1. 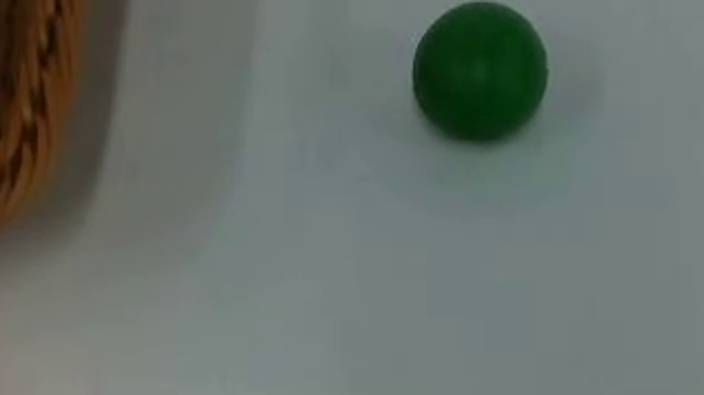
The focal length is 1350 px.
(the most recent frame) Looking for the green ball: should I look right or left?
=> right
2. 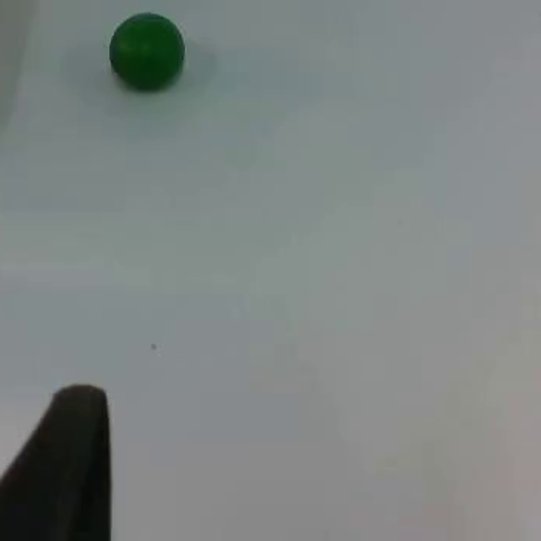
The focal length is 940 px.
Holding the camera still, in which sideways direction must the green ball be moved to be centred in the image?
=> right
